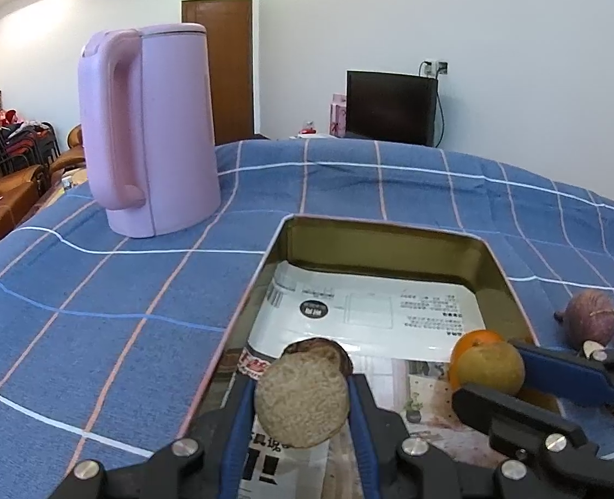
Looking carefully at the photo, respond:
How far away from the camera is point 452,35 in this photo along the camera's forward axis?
132.3cm

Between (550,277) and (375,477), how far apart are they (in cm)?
30.6

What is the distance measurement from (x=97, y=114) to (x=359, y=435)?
0.263m

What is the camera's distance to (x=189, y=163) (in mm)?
313

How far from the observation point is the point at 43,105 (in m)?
2.744

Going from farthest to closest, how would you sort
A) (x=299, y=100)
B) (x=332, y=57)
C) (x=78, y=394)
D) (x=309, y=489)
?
(x=299, y=100)
(x=332, y=57)
(x=78, y=394)
(x=309, y=489)

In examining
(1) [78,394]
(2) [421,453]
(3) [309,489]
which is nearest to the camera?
(2) [421,453]

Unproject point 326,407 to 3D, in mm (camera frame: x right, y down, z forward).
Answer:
(7, 52, 101)

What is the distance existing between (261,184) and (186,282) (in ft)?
0.660

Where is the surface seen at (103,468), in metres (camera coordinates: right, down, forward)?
(-0.050, 0.051, 0.056)

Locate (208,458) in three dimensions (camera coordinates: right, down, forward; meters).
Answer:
(-0.024, 0.050, 0.067)

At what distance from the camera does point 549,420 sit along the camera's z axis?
0.073 m

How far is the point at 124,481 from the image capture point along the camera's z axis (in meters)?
0.058

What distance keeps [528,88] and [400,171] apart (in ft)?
3.951

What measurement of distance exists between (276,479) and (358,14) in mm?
2550

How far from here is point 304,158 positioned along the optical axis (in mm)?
406

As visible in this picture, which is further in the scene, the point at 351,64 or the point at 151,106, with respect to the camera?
the point at 351,64

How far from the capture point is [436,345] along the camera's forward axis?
0.190 meters

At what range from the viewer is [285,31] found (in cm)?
295.9

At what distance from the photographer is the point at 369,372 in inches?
6.76

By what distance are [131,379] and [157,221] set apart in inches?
7.52

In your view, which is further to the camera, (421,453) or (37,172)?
(37,172)

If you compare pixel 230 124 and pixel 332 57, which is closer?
pixel 332 57
